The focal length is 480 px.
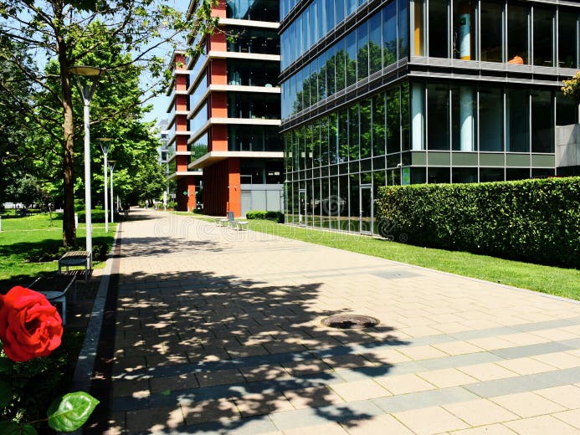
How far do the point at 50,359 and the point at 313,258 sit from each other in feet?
35.3

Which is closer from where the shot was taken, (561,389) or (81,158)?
(561,389)

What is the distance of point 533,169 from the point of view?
2061cm

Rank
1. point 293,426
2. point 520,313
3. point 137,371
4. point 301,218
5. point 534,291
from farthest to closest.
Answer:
point 301,218 → point 534,291 → point 520,313 → point 137,371 → point 293,426

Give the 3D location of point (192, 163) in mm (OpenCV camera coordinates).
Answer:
(-12328, -6848, 61159)

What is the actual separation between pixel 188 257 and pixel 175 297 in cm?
660

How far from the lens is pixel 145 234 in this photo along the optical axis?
26.4 m

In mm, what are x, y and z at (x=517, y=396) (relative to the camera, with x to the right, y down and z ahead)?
(2023, 1596, 4339)

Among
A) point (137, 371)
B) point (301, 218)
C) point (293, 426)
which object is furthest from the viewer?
point (301, 218)

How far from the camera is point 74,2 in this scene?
5.60 m

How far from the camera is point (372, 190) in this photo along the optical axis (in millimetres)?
22041

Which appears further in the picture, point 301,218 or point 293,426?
point 301,218

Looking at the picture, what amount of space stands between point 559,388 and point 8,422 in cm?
458

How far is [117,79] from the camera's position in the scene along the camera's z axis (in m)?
16.9

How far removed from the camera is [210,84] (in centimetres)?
4836

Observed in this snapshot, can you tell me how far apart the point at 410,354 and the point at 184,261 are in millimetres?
9867

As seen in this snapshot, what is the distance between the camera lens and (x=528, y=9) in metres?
20.2

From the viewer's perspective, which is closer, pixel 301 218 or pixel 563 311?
pixel 563 311

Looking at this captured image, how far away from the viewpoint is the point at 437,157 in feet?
63.4

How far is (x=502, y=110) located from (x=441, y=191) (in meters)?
6.55

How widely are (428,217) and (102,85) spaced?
38.7 ft

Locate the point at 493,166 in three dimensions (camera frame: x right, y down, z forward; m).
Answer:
(8.34, -2.08, 20.00)

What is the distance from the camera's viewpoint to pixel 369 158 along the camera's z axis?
22274 millimetres
